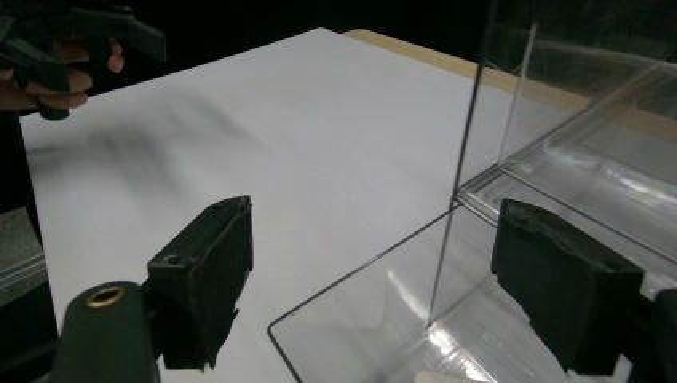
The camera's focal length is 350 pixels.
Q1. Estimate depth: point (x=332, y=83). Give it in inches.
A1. around 19.2 in

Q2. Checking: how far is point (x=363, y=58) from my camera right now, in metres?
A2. around 0.547 m

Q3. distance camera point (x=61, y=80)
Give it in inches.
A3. around 9.4 in

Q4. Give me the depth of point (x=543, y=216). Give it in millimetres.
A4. around 79 mm

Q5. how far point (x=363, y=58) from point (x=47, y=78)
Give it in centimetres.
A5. around 41.3 cm

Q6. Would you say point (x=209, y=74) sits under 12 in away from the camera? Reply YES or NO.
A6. NO

